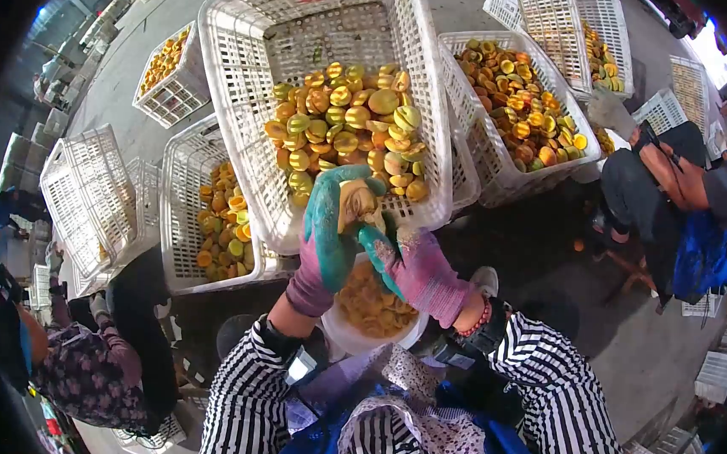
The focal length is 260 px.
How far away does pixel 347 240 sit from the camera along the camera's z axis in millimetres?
274

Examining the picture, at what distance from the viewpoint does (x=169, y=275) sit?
0.604m

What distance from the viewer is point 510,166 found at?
1.737 ft

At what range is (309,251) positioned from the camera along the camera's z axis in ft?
0.818

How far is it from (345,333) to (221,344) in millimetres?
342

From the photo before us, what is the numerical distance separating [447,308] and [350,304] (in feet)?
1.572

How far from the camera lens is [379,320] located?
26.36 inches

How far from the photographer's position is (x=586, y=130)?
1.720 feet

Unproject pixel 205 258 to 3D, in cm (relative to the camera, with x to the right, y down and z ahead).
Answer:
(-54.5, 10.5, 77.4)

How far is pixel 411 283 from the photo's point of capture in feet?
0.798

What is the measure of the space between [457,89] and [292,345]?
761 millimetres

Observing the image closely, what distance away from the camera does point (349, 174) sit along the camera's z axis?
252 mm

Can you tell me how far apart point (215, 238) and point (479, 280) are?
854 mm

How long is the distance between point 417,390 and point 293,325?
0.254m

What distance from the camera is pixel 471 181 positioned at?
536 millimetres

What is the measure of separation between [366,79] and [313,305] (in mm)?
512

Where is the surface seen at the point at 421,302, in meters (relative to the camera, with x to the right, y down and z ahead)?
(0.057, 0.074, 0.246)

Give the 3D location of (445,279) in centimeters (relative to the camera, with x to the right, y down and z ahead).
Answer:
(8.3, 5.2, 24.9)
